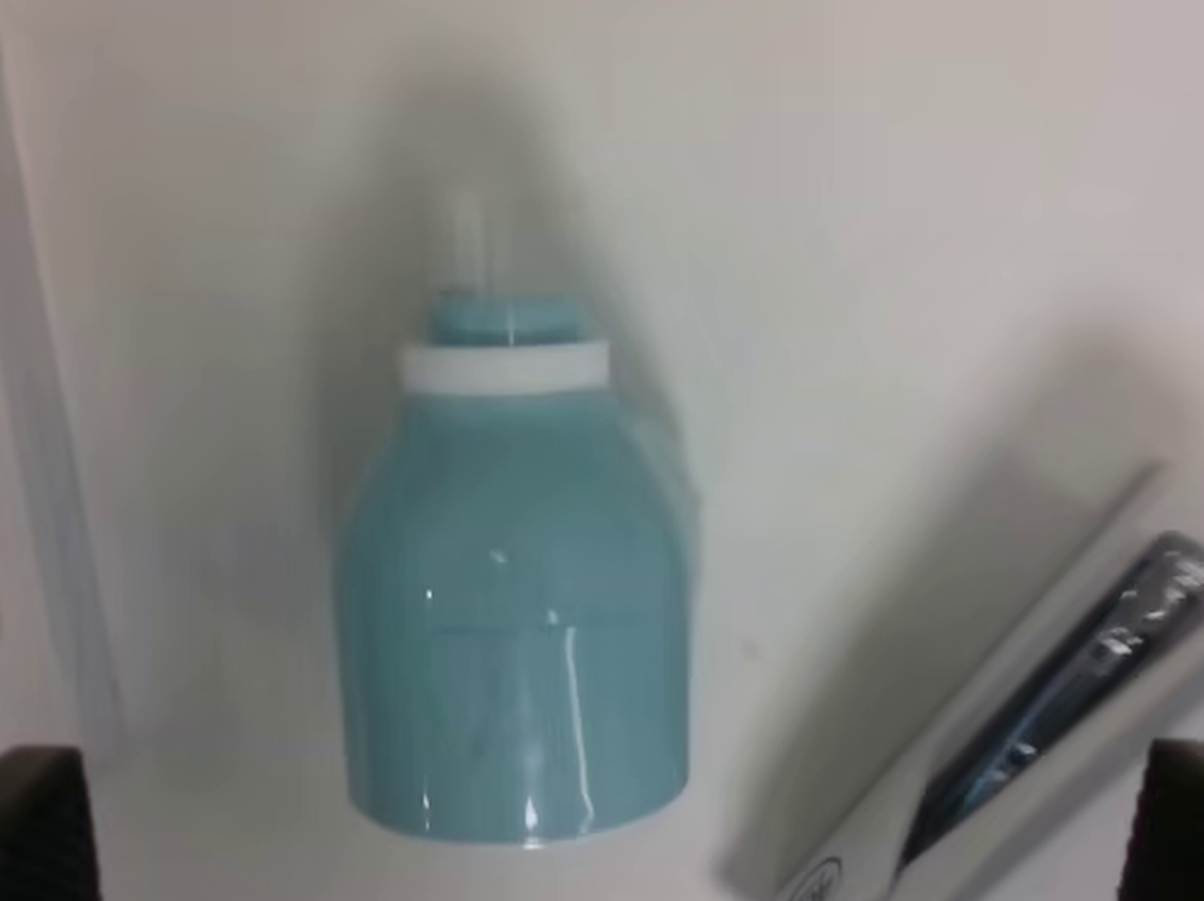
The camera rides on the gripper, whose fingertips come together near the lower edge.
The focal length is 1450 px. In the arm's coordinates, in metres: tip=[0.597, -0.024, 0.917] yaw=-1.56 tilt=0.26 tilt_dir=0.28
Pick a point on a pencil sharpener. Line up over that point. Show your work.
Pencil sharpener: at (507, 633)
Going straight down, the gripper lands at: (648, 590)
Offset right in the picture ≈ -0.021 m
Offset up in the picture ≈ -0.004 m
Picture right, in the arm's axes = (cos(yaw), sin(yaw)) = (cos(-1.56), sin(-1.56)) = (0.011, -1.000)
Picture up, in the arm's axes = (-sin(yaw), cos(yaw)) = (1.000, 0.011)
Move = offset right × picture right + offset up × picture up = -0.021 × (0.011, -1.000) + (-0.004) × (1.000, 0.011) = (-0.004, 0.021) m
Goal = tip + move = (0.597, -0.024) + (-0.004, 0.021) = (0.593, -0.003) m
Length of the move = √((-0.004)² + 0.021²) = 0.021 m
Already lined up (within 0.02 m)? 0.021 ≥ 0.02, so no
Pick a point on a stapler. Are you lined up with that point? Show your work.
Stapler: at (1062, 824)
Going straight down, the gripper lands at: (648, 590)
Offset right in the picture ≈ 0.068 m
Offset up in the picture ≈ -0.040 m
Picture right, in the arm's axes = (cos(yaw), sin(yaw)) = (cos(-1.56), sin(-1.56)) = (0.011, -1.000)
Picture up, in the arm's axes = (-sin(yaw), cos(yaw)) = (1.000, 0.011)
Move = offset right × picture right + offset up × picture up = 0.068 × (0.011, -1.000) + (-0.040) × (1.000, 0.011) = (-0.039, -0.068) m
Goal = tip + move = (0.597, -0.024) + (-0.039, -0.068) = (0.558, -0.092) m
Length of the move = √((-0.039)² + (-0.068)²) = 0.078 m
Lined up (within 0.02 m)? 0.078 ≥ 0.02, so no
